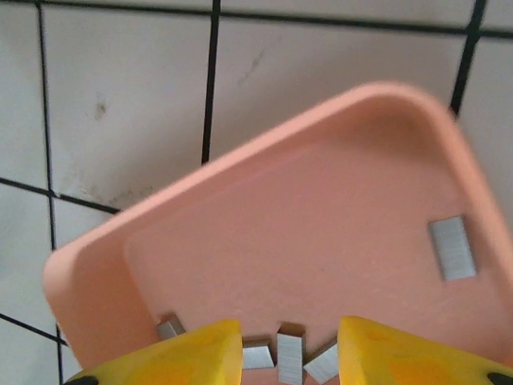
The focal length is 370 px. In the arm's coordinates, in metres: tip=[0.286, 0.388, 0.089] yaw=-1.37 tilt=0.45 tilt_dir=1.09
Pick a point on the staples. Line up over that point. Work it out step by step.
Staples: pixel (281, 356)
Going straight down, the gripper lands at: (346, 252)
Offset right in the picture ≈ -0.030 m
Offset up in the picture ≈ -0.054 m
Picture right, in the arm's axes = (cos(yaw), sin(yaw)) = (cos(-1.37), sin(-1.37)) = (0.199, -0.980)
Picture up, in the arm's axes = (-sin(yaw), cos(yaw)) = (0.980, 0.199)
Move = offset right * picture right + offset up * picture up = -0.030 * (0.199, -0.980) + (-0.054) * (0.980, 0.199) = (-0.059, 0.019) m
Goal = tip + move = (0.286, 0.388) + (-0.059, 0.019) = (0.227, 0.407) m
Distance to move = sqrt((-0.059)^2 + 0.019^2) = 0.062 m
Lined up before moving (within 0.02 m)? 0.062 >= 0.02, so no
